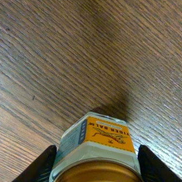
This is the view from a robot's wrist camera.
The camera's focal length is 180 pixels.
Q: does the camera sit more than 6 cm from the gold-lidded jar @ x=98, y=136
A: yes
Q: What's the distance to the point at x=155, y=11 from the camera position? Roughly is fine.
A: 9 cm
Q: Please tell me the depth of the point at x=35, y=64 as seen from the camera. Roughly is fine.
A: 10 cm
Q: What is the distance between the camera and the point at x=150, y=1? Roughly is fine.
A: 9 cm
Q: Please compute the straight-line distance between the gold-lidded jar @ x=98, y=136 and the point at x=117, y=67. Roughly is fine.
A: 4 cm
